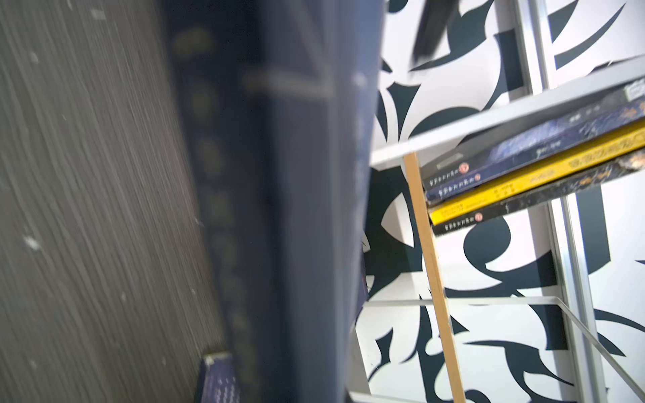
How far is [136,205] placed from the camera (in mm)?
189

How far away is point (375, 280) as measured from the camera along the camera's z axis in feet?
1.846

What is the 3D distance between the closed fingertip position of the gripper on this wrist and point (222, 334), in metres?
0.187

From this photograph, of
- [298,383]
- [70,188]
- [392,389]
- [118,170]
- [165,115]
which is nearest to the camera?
[298,383]

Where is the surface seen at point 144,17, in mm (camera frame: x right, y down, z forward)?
(-162, -172, 223)

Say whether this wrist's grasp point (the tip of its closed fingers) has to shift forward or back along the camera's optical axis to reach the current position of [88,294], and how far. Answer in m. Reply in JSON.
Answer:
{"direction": "forward", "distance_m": 0.060}

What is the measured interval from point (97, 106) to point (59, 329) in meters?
0.150

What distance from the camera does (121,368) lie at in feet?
0.535

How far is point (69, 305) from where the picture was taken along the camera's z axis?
5.74 inches

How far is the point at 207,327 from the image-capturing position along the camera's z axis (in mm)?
225

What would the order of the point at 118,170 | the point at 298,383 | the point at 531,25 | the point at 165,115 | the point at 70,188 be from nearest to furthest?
the point at 298,383, the point at 70,188, the point at 118,170, the point at 165,115, the point at 531,25

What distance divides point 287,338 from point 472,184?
235 millimetres

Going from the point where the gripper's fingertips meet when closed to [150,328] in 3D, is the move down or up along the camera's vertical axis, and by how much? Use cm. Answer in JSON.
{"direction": "down", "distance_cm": 4.4}

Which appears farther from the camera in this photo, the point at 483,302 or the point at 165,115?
the point at 483,302

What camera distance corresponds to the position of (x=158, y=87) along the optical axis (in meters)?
0.223

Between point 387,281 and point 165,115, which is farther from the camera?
point 387,281

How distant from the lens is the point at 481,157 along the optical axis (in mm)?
216

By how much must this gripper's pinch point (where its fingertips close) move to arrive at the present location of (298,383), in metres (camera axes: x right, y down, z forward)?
(-0.002, -0.003, -0.031)

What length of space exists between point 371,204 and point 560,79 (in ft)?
1.185

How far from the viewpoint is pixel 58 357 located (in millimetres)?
138

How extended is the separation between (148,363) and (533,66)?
61.1 centimetres

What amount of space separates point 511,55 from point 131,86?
55.7 centimetres

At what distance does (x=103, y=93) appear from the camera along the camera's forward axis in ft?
0.597

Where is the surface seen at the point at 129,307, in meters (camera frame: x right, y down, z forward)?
(-0.137, 0.075, 0.173)

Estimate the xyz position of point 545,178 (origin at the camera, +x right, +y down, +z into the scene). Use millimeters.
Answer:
(207, -20, 198)

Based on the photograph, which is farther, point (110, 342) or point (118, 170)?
point (118, 170)

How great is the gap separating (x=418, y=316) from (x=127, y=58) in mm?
659
